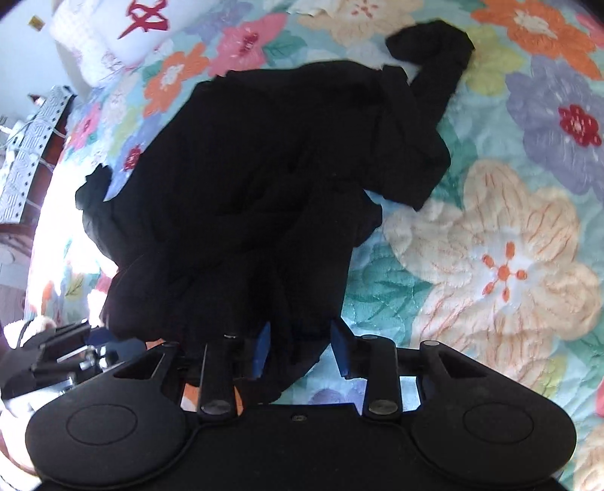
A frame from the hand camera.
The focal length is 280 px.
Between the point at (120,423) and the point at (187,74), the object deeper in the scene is the point at (187,74).
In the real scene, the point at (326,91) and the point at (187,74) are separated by twenty-nine centimetres, point to point.
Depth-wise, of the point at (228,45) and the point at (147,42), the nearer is the point at (228,45).
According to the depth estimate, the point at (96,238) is thirty-four centimetres from the camera.
